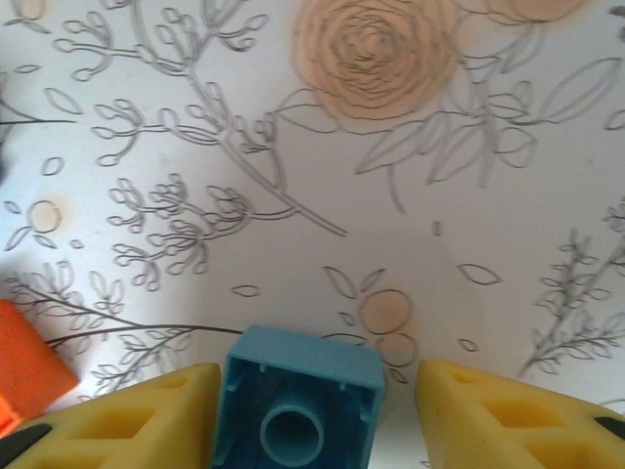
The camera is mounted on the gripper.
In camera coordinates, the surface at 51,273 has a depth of 103 mm.
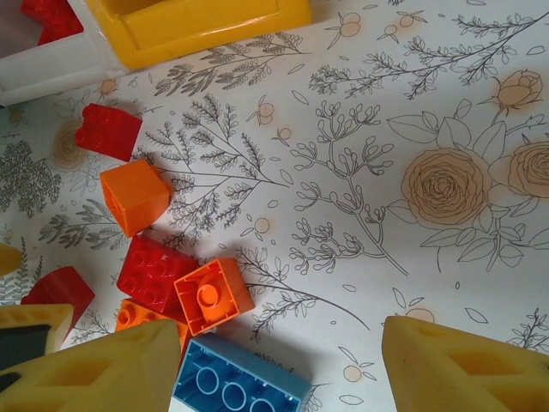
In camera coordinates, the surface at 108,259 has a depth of 228 mm.
